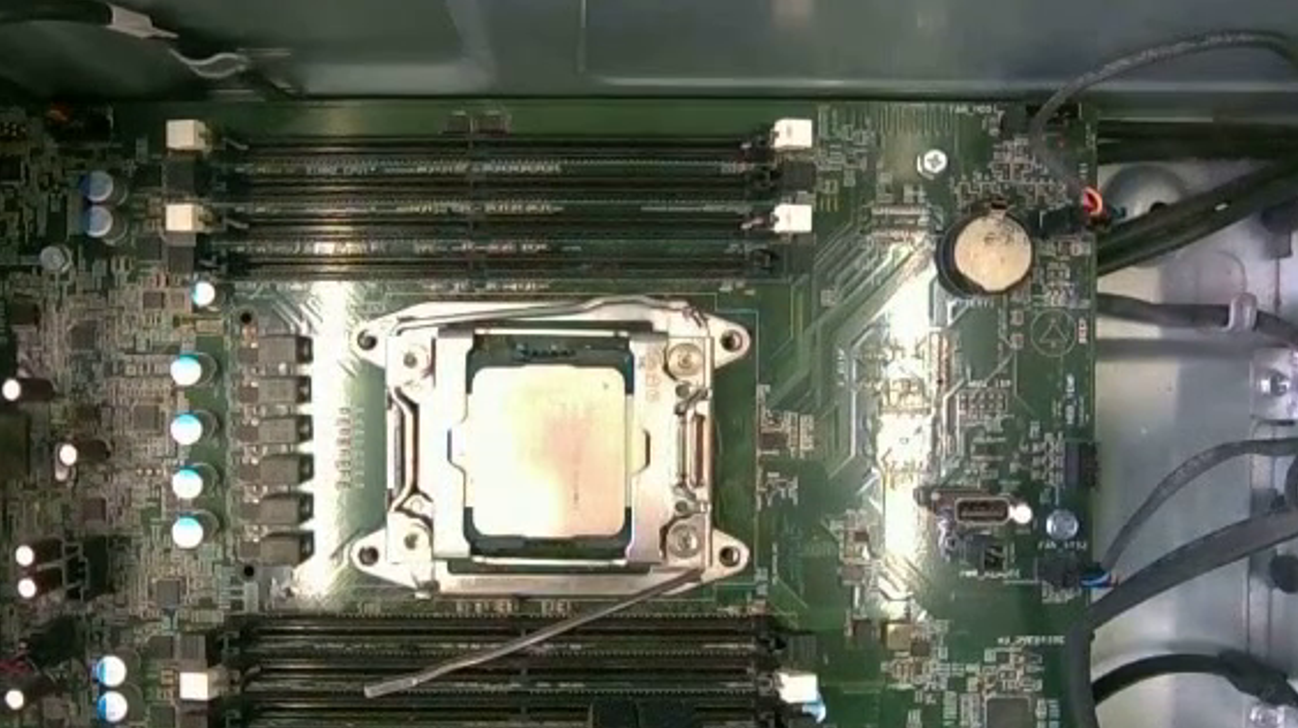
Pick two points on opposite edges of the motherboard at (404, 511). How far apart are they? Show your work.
Physical size ~ 28.8 cm
Opposite edges: (2, 516), (1088, 505)
Apparent size = sqrt((1088 - 2)**2 + (516 - 505)**2) = 1086 px
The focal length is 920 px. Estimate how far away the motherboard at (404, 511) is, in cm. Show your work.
Depth = focal length * physical size / apparent size = 920 * 28.8 / 1086 = 24.4 cm
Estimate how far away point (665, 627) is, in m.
0.238
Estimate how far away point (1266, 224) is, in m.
0.255
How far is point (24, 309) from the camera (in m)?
0.238
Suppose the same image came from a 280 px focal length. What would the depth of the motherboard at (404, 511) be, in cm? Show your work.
Depth = focal length * physical size / apparent size = 280 * 28.8 / 1086 = 7.4 cm
